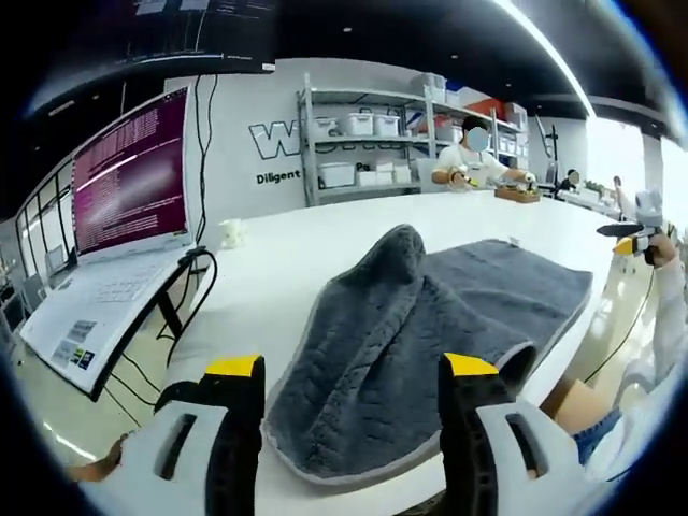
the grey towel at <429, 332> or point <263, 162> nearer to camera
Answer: the grey towel at <429, 332>
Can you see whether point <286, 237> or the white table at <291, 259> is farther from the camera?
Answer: point <286, 237>
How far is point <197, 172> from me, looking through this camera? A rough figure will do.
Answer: 226 cm
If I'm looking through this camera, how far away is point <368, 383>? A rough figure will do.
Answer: 20 cm
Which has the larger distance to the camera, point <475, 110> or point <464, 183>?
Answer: point <475, 110>
